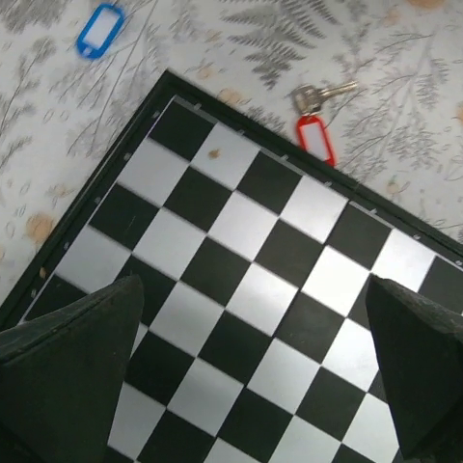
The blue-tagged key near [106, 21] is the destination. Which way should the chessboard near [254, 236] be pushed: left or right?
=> left
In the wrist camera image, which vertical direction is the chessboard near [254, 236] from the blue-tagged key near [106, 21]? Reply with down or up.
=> down
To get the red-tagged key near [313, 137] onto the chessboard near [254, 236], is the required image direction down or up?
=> down
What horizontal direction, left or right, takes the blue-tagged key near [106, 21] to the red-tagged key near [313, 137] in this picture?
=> right
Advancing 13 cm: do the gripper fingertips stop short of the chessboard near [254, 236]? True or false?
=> False
